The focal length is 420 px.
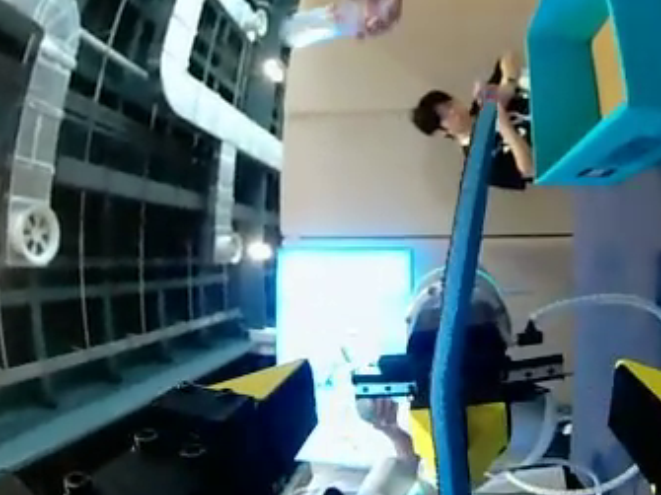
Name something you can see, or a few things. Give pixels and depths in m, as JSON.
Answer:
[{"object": "insole", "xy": [454, 383], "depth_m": 0.132}]

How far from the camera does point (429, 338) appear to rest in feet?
0.875

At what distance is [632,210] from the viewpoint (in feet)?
1.691

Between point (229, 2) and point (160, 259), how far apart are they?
138.69 inches

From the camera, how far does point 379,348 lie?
1.876 metres

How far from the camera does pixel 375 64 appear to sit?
2.029 metres

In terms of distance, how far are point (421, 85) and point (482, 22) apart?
50.6cm

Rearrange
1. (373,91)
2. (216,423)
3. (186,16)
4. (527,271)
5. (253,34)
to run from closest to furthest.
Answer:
(216,423), (527,271), (373,91), (186,16), (253,34)

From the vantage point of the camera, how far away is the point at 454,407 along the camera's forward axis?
0.131m

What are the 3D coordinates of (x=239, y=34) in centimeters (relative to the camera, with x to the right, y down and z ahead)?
(-157.8, -309.7, 565.4)

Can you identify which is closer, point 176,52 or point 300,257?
point 300,257

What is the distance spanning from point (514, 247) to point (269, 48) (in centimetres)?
517.8

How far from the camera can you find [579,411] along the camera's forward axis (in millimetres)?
762

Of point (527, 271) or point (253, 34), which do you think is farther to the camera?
point (253, 34)

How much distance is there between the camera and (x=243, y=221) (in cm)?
623.2

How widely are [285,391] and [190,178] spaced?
5926 mm

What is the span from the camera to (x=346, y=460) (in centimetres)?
181.8

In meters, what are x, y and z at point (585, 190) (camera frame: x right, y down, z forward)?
(0.510, -0.115, 0.722)
